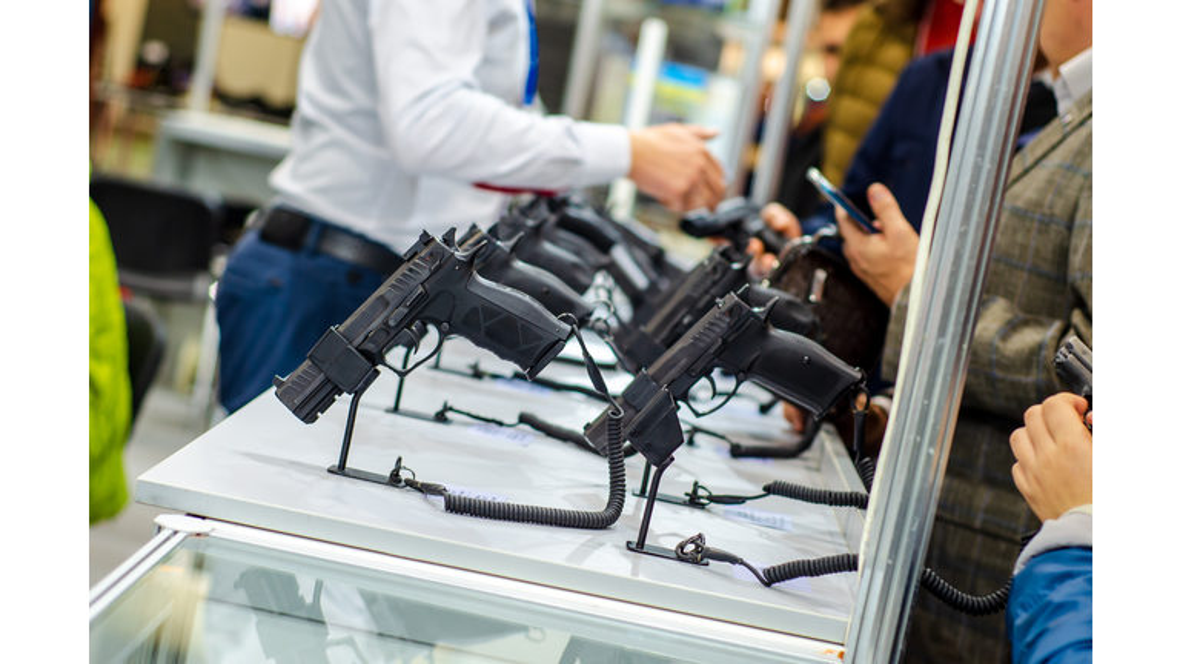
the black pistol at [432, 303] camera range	110.3cm.
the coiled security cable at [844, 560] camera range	104.2cm.
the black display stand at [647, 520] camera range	103.7cm.
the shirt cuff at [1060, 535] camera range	103.5cm.
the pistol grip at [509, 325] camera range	112.7cm.
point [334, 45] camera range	153.3cm.
